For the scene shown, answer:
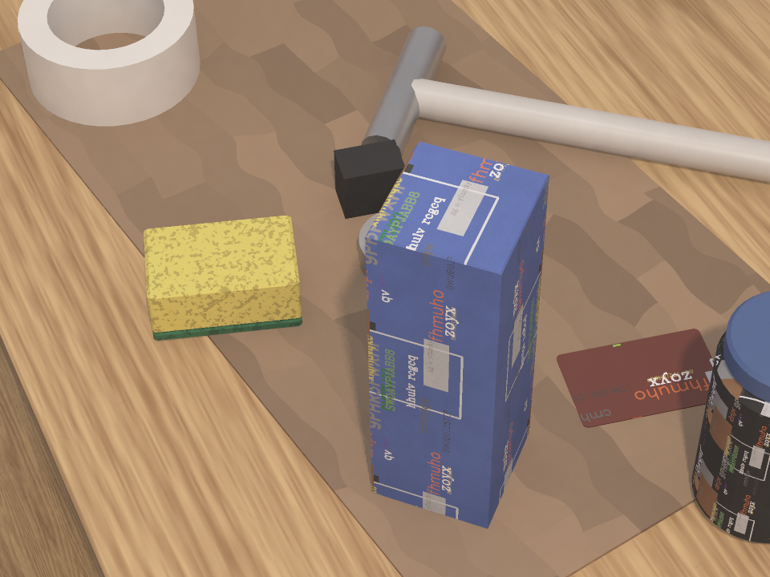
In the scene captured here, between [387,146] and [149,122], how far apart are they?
170 millimetres

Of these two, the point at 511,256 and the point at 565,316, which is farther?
the point at 565,316

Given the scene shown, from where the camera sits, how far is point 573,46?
1209 millimetres

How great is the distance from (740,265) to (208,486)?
0.346 m

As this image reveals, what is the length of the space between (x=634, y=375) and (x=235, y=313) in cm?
22.9

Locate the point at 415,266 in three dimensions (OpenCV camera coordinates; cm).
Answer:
(1.4, -1.0, 81.3)

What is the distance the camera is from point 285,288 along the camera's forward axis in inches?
39.84

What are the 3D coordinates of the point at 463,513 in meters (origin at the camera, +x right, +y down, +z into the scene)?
(0.041, 0.118, 0.938)

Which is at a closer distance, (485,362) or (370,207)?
(485,362)

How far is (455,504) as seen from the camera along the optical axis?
935 millimetres

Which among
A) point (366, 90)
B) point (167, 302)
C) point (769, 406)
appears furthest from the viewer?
point (366, 90)

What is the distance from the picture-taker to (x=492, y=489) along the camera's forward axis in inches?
36.19

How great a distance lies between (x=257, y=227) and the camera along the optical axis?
1039 mm

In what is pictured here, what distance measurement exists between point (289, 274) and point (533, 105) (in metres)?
0.216

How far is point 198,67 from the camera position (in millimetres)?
1188

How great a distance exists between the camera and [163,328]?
1024 millimetres

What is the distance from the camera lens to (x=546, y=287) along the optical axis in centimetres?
105.7

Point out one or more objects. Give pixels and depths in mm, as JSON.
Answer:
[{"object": "block", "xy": [366, 176], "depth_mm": 1075}, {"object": "box", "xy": [453, 329], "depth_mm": 835}]
